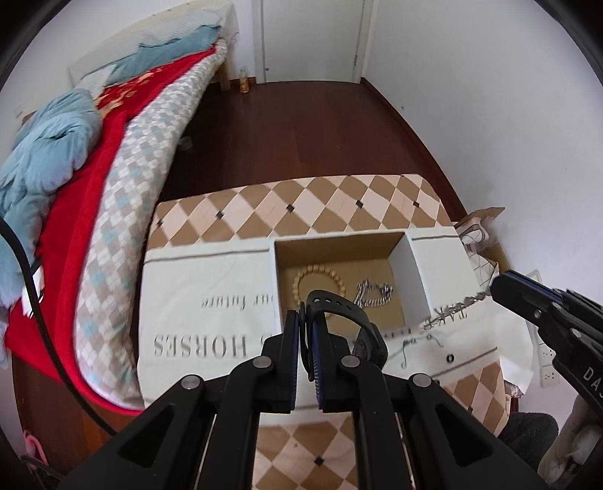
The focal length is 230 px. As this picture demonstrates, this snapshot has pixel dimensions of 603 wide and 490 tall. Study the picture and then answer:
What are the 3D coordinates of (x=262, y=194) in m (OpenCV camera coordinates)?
(-0.071, -0.106, 0.388)

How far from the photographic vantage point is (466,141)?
0.77m

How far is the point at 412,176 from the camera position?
433 mm

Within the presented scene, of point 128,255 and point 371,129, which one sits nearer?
point 128,255

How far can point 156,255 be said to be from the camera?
1.075ft

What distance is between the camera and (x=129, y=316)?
0.33 metres

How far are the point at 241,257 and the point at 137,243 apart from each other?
24.3 centimetres

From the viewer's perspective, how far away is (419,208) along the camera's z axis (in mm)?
392

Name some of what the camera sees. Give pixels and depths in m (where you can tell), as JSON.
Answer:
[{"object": "black watch", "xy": [351, 320]}, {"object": "silver link bracelet", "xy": [373, 294]}, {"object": "thin necklace", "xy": [457, 308]}, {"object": "open cardboard box", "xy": [411, 260], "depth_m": 0.272}, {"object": "wooden bead bracelet", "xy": [319, 281]}]

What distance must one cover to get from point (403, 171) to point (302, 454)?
4.075 feet

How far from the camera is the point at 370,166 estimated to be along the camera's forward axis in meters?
1.08

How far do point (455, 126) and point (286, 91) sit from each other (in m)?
1.28

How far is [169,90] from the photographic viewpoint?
60.6 centimetres

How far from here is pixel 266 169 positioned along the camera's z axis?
103.5 centimetres

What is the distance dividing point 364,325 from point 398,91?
168.3 centimetres

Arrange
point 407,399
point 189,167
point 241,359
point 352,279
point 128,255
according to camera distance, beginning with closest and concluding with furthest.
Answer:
point 407,399
point 241,359
point 352,279
point 128,255
point 189,167

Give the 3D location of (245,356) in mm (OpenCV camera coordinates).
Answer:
(-74, 128, 269)

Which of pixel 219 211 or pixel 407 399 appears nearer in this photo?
pixel 407 399
